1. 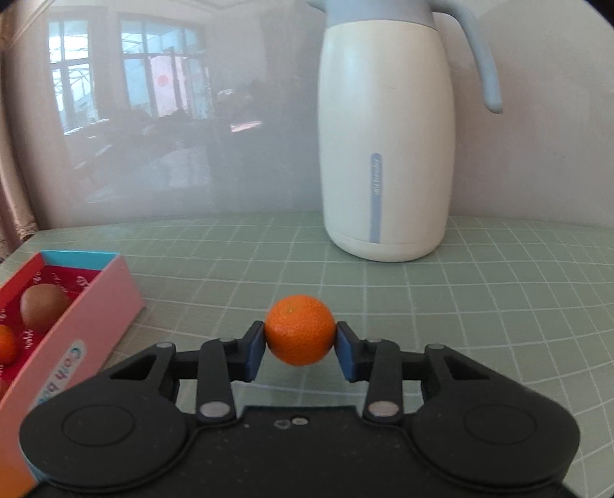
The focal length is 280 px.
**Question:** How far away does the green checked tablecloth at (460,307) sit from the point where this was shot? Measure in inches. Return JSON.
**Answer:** {"estimate_in": 7.7}

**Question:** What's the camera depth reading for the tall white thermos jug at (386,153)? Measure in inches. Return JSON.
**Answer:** {"estimate_in": 7.8}

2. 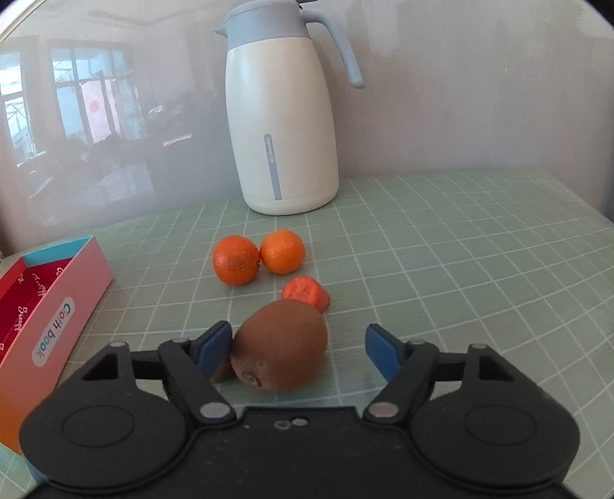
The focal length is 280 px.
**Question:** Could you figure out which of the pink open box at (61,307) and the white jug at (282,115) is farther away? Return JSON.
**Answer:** {"estimate": "white jug"}

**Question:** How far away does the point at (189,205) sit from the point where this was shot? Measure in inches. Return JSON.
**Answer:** {"estimate_in": 16.5}

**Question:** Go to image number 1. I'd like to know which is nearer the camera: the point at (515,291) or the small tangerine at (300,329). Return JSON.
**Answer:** {"estimate": "small tangerine at (300,329)"}

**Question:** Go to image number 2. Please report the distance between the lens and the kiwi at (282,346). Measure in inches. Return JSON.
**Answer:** {"estimate_in": 5.3}

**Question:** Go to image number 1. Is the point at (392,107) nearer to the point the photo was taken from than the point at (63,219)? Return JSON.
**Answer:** {"estimate": true}

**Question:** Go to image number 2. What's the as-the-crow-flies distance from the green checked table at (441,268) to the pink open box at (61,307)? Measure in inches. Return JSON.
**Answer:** {"estimate_in": 13.2}

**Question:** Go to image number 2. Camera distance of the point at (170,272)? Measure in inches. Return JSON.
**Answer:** {"estimate_in": 10.7}

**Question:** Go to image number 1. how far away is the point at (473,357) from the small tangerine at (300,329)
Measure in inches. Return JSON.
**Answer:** {"estimate_in": 5.0}

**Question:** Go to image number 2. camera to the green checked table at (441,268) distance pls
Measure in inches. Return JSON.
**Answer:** {"estimate_in": 8.8}

